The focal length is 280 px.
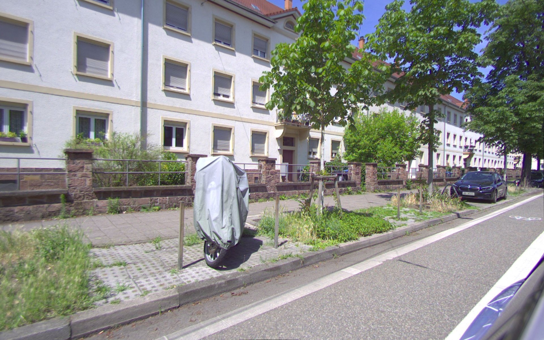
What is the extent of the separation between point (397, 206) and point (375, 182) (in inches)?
226

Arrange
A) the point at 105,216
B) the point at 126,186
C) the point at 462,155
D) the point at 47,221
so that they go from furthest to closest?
the point at 462,155
the point at 126,186
the point at 105,216
the point at 47,221

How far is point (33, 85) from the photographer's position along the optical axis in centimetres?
1081

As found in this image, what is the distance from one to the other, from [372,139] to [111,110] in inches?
695

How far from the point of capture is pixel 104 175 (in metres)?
8.04

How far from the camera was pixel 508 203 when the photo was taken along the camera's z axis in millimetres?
13090

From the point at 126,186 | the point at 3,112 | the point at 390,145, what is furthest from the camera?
the point at 390,145

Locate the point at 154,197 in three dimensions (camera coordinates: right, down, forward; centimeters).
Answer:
(-321, 83, 790)

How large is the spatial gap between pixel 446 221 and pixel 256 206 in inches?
225

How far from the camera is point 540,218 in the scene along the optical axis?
8.84 m

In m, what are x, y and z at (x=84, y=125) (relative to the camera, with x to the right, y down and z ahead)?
(-8.09, -1.73, 12.39)

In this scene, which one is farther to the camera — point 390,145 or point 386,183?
point 390,145

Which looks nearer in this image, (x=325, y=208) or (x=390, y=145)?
(x=325, y=208)

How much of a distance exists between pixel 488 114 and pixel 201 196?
2261 cm

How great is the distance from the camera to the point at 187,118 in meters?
14.8

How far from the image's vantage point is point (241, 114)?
17.0 m

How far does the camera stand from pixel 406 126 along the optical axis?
2125cm

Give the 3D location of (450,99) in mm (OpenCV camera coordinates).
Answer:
(28372, -10085, 43712)

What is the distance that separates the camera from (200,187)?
4.13m

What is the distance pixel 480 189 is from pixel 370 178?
487 cm

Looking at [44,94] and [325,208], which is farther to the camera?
[44,94]

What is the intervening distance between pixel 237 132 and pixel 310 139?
6.81 metres

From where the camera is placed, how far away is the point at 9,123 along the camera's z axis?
35.4ft
